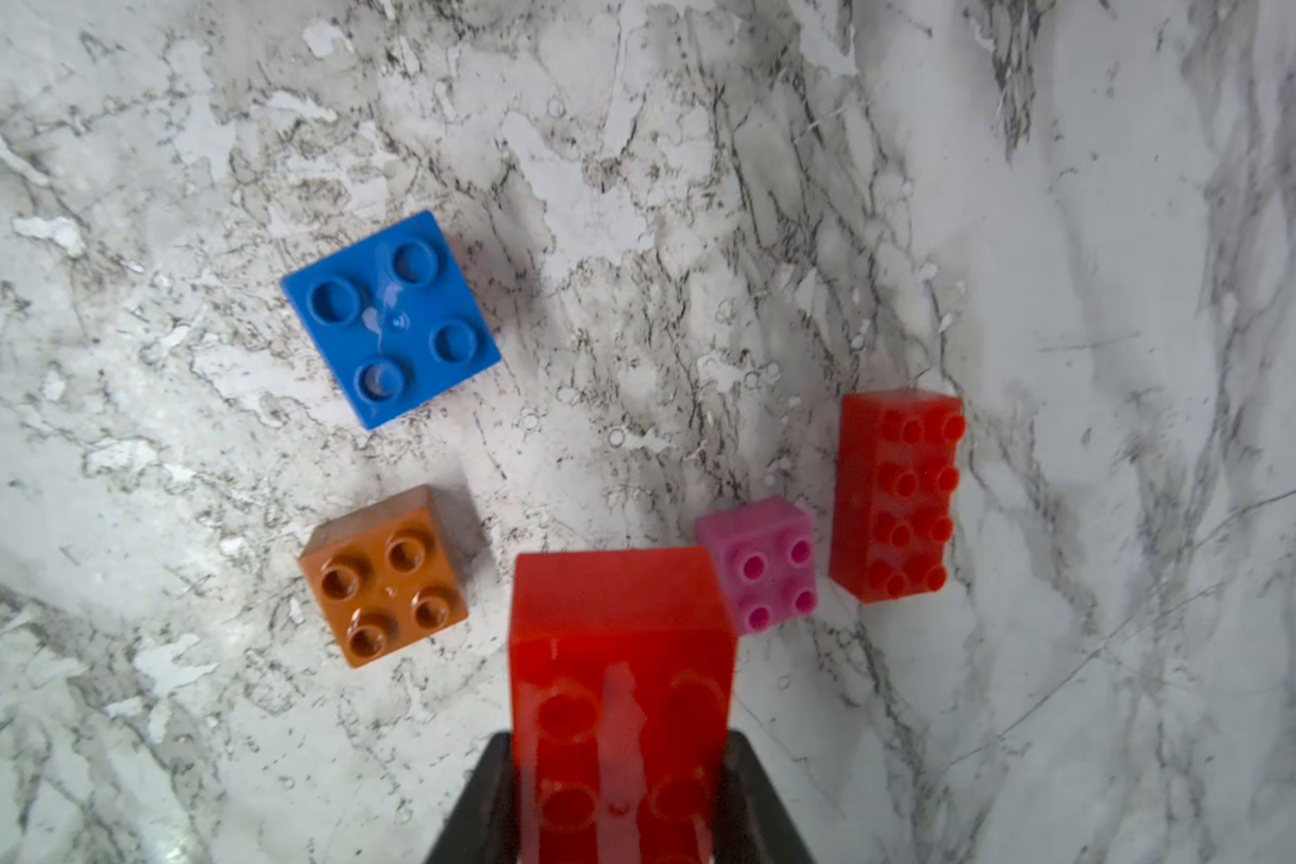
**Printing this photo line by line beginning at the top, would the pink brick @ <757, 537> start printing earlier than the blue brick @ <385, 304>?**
no

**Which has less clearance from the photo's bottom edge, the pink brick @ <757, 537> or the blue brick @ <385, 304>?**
the pink brick

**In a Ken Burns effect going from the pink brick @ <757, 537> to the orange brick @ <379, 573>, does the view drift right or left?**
left

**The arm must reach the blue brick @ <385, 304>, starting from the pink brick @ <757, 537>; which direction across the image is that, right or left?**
left

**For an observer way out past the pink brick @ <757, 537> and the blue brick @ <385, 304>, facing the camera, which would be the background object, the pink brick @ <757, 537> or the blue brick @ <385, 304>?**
the blue brick

